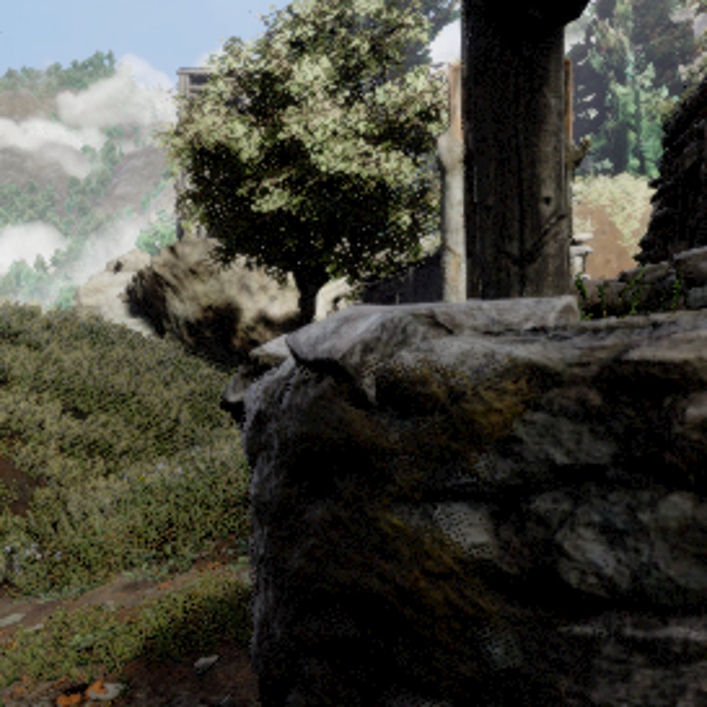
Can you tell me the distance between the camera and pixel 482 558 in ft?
2.70

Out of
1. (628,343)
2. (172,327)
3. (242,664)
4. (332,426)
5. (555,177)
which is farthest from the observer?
(172,327)

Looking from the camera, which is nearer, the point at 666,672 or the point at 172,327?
the point at 666,672

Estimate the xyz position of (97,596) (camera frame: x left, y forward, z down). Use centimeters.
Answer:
(113, 344, 107)

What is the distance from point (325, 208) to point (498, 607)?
15.4m

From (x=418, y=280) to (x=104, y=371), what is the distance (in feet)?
47.0

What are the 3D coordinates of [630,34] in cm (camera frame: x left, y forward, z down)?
(-1141, 3969, -1283)

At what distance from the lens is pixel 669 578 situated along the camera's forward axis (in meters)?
0.71

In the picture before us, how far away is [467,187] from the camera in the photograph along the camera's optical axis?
2.58 meters

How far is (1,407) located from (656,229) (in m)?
9.40

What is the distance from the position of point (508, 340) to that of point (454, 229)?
14.1 m

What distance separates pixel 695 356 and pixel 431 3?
40651mm

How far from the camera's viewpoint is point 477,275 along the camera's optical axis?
2515mm

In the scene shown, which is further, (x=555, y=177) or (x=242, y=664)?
(x=555, y=177)

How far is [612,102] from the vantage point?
123ft

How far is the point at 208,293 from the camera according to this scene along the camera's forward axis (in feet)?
84.1

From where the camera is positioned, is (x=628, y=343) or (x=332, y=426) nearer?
(x=628, y=343)

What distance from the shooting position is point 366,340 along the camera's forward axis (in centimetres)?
93

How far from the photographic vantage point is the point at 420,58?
39.1 metres

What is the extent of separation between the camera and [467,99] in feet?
8.45

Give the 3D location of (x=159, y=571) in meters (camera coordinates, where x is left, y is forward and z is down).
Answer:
(0.89, 3.63, 1.00)

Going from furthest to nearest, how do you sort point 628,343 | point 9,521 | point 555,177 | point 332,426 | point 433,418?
1. point 9,521
2. point 555,177
3. point 332,426
4. point 433,418
5. point 628,343

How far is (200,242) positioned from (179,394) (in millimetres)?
16026
